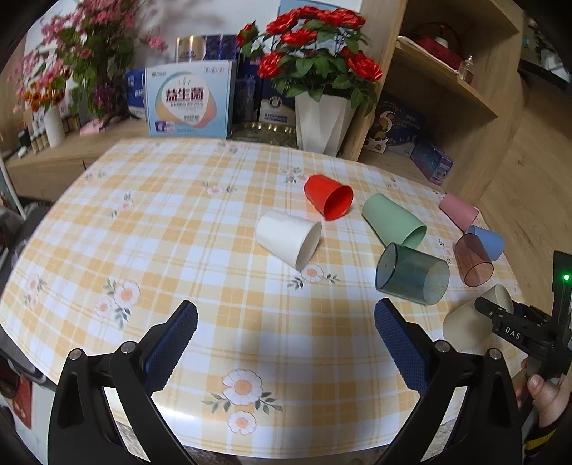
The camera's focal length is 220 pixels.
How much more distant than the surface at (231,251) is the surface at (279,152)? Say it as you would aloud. Twenty-two centimetres
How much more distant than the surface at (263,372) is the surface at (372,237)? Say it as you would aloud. Sixteen centimetres
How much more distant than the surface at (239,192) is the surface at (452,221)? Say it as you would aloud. Nine centimetres
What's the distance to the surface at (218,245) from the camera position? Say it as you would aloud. Twenty-nine centimetres
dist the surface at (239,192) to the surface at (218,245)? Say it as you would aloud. Twelve centimetres
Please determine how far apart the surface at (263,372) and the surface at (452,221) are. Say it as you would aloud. Fifty-seven centimetres
